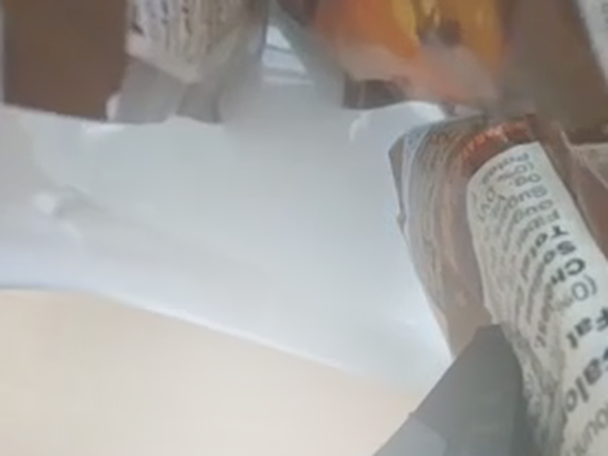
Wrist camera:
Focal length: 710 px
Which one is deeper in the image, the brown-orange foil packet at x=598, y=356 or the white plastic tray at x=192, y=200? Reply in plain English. The white plastic tray, I'd say.
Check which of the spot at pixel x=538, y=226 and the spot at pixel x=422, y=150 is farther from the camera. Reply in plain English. The spot at pixel x=422, y=150 is the more distant one.
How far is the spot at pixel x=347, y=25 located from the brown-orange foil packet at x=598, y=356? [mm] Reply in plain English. 66 millimetres
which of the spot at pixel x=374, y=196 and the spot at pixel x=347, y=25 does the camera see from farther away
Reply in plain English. Probably the spot at pixel x=374, y=196.
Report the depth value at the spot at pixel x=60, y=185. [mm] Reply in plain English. Depth: 178 millimetres.
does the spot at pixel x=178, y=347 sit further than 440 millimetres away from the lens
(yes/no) no
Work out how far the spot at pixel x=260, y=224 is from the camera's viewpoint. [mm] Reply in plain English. 180 millimetres, roughly.
